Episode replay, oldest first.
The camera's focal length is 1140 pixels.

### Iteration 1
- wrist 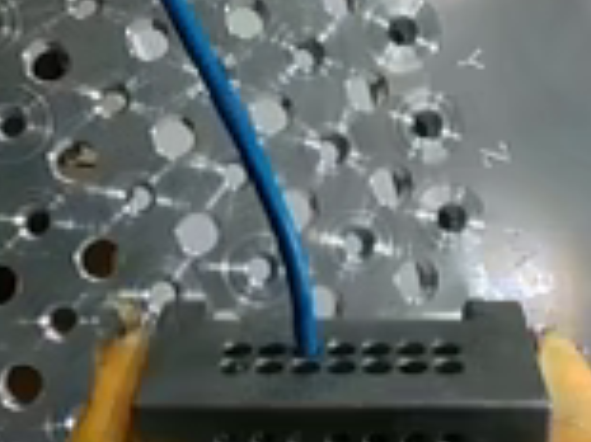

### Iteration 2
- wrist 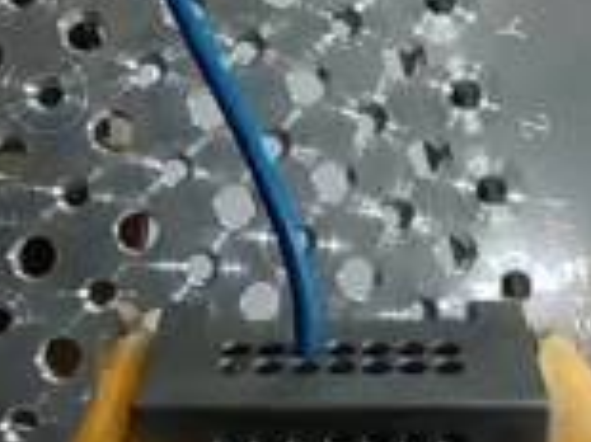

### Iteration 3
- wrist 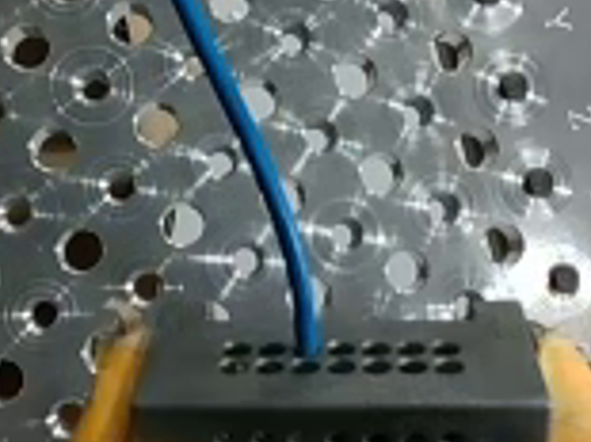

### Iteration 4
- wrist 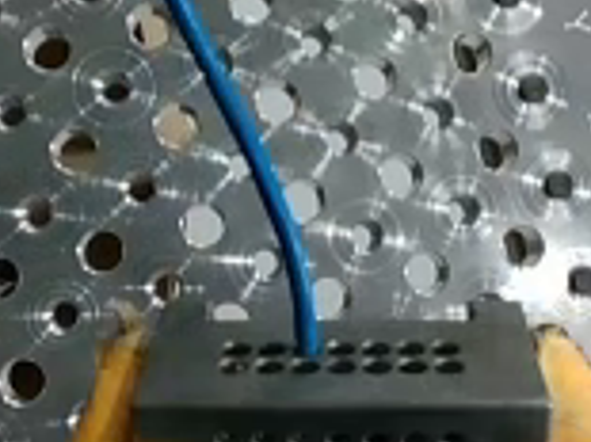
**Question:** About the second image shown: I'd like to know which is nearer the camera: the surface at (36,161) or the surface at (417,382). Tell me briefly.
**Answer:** The surface at (417,382), by the look of it.

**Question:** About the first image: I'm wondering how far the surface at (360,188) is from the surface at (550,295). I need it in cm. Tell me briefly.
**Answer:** Around 4.5 cm, point to point.

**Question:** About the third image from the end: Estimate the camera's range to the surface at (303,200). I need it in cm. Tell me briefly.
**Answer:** Looks like 22.5 cm.

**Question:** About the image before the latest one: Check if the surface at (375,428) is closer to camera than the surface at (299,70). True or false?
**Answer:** True

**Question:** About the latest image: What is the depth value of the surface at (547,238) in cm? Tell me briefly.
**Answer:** 22.8 cm.

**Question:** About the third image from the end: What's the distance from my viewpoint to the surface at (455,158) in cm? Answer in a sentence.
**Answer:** The surface at (455,158) sits about 23.0 cm away.

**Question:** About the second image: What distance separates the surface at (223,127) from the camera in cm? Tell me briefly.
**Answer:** 22.5 cm or so.

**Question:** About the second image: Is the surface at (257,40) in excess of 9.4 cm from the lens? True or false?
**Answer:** True

